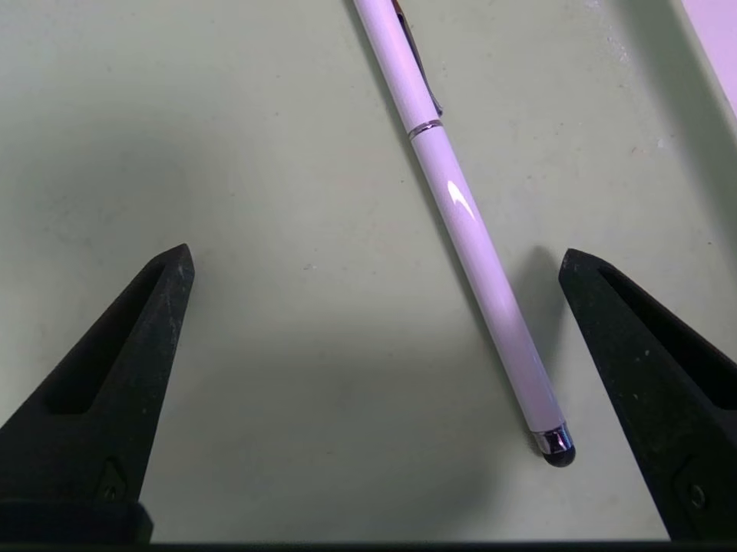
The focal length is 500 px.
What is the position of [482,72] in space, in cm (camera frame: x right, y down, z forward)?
(3.1, -5.5, 13.7)

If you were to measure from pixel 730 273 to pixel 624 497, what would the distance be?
6.5cm

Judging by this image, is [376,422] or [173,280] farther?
[376,422]

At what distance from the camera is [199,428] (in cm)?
12.6

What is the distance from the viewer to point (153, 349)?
92 mm

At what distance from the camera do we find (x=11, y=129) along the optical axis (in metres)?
0.13

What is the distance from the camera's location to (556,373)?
0.432 ft

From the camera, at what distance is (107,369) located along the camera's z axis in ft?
0.26

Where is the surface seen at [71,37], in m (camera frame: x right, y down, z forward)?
(-0.082, -0.066, 0.131)

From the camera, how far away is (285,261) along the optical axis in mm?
130

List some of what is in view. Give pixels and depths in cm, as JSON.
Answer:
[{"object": "white pen", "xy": [467, 223], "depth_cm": 12.7}, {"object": "green tray", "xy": [77, 115], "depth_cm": 13.0}]

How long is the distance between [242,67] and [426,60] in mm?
50

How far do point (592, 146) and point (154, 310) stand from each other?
118 millimetres

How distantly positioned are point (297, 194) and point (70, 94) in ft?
0.23

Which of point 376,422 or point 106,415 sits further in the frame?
point 376,422

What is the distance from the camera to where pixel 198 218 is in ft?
0.42

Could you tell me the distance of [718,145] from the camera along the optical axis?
0.14 metres

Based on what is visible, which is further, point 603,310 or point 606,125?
point 606,125
